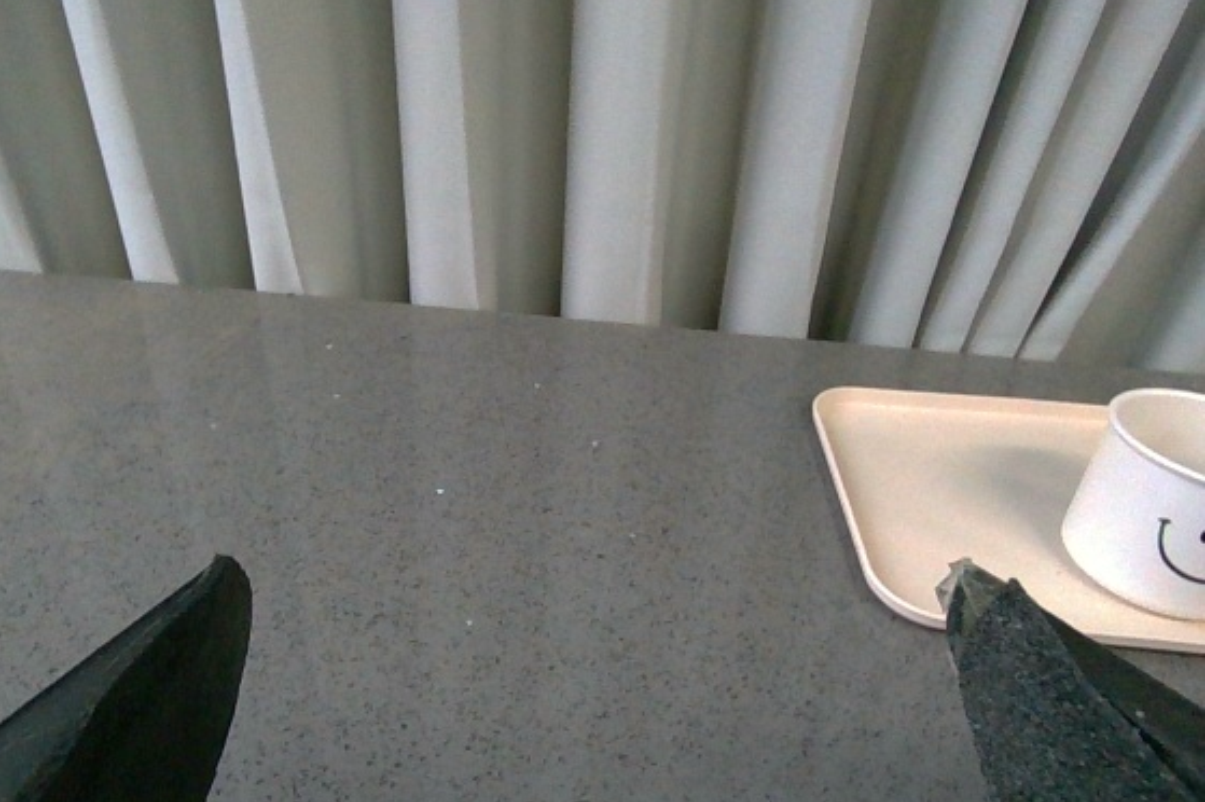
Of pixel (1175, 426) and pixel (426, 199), pixel (426, 199) is higher.
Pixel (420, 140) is 0.14 meters above the work surface.
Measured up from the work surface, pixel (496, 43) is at 0.21 meters.
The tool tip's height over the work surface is 0.23 meters.
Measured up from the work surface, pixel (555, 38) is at 0.21 meters.
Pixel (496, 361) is 0.00 meters above the work surface.
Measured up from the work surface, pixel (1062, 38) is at 0.23 meters.
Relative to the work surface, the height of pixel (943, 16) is 0.24 meters.
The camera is 0.31 meters above the work surface.
